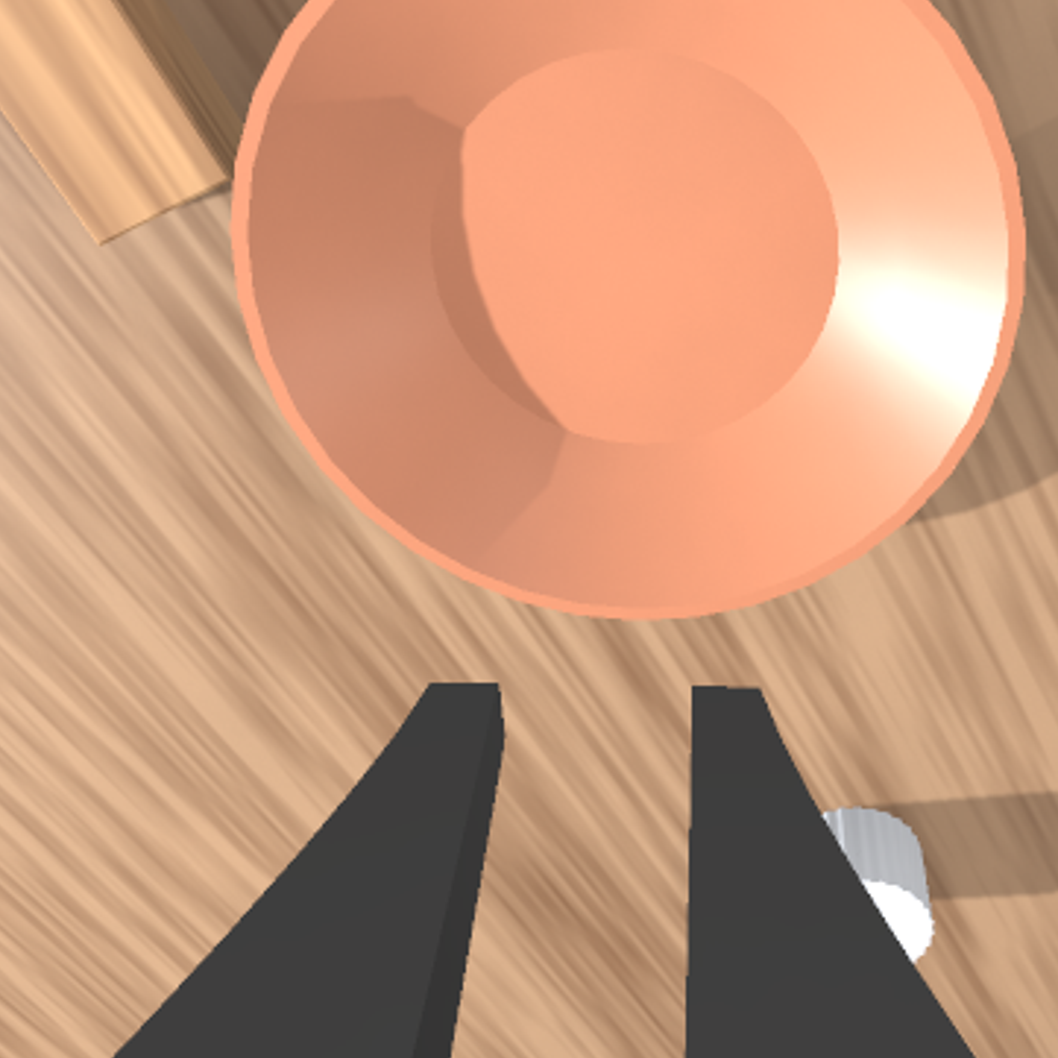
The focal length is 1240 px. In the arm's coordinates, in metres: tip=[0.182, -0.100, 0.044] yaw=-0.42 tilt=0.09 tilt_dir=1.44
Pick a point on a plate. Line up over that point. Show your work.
Plate: pixel (628, 238)
Where the gripper would land: (668, 262)
Offset right in the image ≈ -0.007 m
Offset up in the image ≈ 0.004 m
Image right, in the arm's axes = (cos(yaw), sin(yaw)) = (cos(-0.42), sin(-0.42)) = (0.913, -0.408)
Image up, in the arm's axes = (-sin(yaw), cos(yaw)) = (0.408, 0.913)
Move = offset right × image right + offset up × image up = -0.007 × (0.913, -0.408) + 0.004 × (0.408, 0.913) = (-0.005, 0.007) m
Goal = tip + move = (0.182, -0.100) + (-0.005, 0.007) = (0.177, -0.093) m
Distance to move = √((-0.005)² + 0.007²) = 0.009 m
Lined up before moving (within 0.02 m)? 0.009 < 0.02, so yes
